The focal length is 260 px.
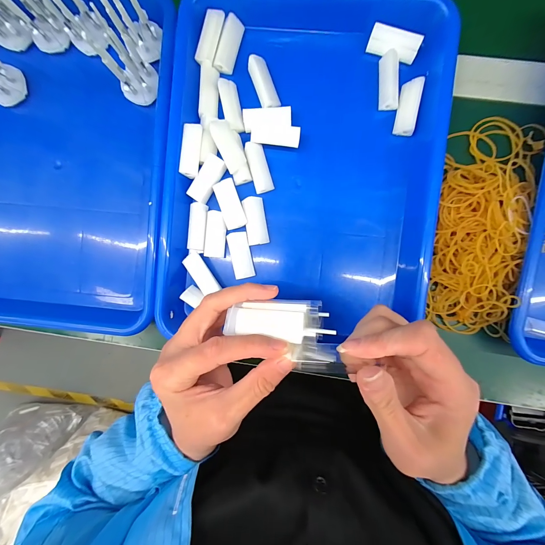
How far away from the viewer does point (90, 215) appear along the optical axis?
0.890 feet

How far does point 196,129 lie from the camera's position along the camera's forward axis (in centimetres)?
24.0

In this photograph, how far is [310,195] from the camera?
0.838 feet

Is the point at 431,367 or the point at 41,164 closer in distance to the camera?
the point at 431,367

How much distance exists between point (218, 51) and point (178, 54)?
0.122 feet

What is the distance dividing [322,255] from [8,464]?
1248mm

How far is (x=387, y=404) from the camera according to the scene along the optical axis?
0.139m

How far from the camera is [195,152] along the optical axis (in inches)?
9.53

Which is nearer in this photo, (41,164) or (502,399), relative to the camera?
(41,164)

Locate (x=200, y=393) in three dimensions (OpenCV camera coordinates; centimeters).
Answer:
(-4.7, 7.8, 16.5)

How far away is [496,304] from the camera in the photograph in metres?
0.242

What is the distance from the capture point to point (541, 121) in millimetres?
245

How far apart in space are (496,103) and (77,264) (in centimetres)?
46.2

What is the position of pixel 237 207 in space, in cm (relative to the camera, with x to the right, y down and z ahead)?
(-3.4, -6.3, 25.0)

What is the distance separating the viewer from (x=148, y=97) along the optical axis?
255 millimetres

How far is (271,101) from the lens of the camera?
24.6cm

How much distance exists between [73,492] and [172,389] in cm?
22.0

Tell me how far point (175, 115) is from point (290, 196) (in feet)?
0.423

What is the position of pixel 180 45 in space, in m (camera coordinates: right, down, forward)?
(-0.084, -0.208, 0.235)

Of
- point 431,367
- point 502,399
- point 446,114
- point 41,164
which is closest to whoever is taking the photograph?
point 431,367

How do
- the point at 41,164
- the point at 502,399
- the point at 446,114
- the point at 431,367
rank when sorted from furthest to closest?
the point at 502,399
the point at 41,164
the point at 446,114
the point at 431,367

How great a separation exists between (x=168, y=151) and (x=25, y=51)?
0.663 feet

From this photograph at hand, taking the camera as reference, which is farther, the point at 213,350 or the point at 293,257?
the point at 293,257
